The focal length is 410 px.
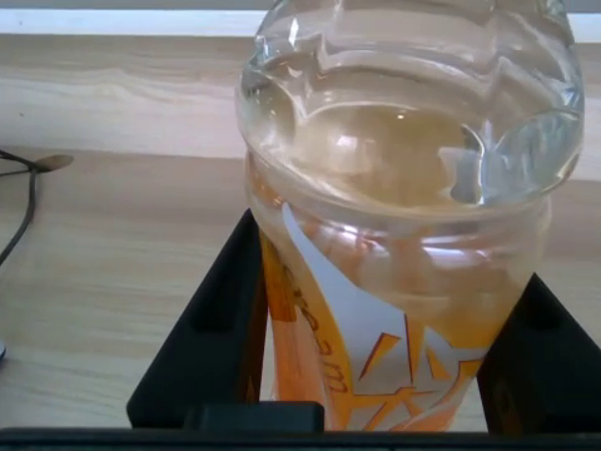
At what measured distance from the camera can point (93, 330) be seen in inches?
11.57

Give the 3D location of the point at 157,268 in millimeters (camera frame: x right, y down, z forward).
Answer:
(-116, 35, 342)

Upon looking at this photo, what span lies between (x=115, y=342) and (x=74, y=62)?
13.77 inches

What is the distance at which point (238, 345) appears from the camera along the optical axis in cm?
7.8

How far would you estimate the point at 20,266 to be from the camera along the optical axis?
1.183ft

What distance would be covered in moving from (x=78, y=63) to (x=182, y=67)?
12.8 cm

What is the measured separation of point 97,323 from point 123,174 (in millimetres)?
233

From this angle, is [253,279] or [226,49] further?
[226,49]

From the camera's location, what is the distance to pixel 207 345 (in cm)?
7.8

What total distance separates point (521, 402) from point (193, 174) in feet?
1.44

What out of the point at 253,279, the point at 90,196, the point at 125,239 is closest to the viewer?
the point at 253,279

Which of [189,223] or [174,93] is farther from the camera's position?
[174,93]

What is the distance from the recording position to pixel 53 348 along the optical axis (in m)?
0.28

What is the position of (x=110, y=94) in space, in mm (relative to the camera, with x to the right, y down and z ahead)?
(-218, -151, 488)

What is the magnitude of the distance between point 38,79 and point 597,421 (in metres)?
0.60

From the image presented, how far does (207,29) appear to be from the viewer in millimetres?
318

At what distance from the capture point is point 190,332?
80mm

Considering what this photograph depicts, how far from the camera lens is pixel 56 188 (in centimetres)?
47.2

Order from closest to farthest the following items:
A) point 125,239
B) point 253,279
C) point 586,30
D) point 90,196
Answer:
point 253,279 → point 586,30 → point 125,239 → point 90,196

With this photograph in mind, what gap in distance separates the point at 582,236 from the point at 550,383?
32.7cm

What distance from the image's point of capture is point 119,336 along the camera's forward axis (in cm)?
28.7

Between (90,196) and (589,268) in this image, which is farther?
(90,196)

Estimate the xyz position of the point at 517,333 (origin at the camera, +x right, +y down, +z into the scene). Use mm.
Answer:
(43, 21, 77)
